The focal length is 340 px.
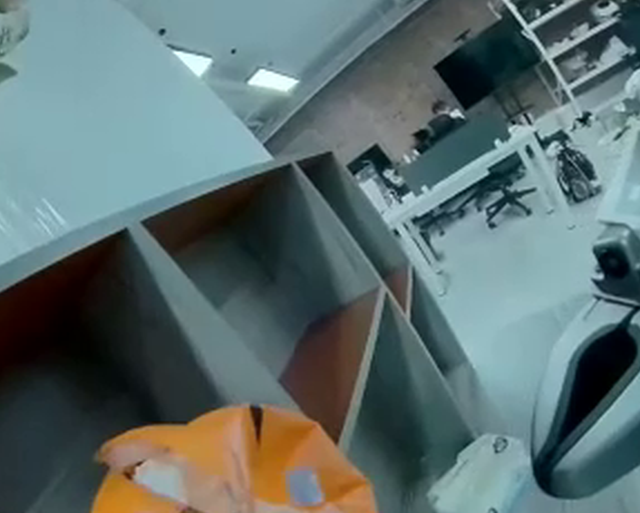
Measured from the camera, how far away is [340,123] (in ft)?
15.974

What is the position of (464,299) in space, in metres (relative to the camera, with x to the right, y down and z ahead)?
(1.060, 0.275, 2.492)

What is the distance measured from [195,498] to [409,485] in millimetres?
563

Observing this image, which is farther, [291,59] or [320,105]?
[320,105]

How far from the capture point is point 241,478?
86 mm

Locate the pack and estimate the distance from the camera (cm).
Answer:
(224,478), 8.6 cm

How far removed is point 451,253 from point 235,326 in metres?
3.297

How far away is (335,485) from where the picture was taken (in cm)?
11.7

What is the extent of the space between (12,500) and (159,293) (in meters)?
0.173

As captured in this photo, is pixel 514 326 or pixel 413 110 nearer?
pixel 514 326

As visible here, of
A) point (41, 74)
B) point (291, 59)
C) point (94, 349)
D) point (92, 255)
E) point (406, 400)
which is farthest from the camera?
point (291, 59)

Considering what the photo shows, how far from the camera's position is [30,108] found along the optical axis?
329mm

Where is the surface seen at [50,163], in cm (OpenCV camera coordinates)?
(-28.4, -12.4, 30.9)

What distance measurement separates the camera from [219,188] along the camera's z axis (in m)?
0.286

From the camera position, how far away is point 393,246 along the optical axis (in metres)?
0.723

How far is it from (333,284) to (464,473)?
12.77 inches

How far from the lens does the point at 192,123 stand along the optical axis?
614 millimetres

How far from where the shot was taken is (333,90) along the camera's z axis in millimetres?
4782
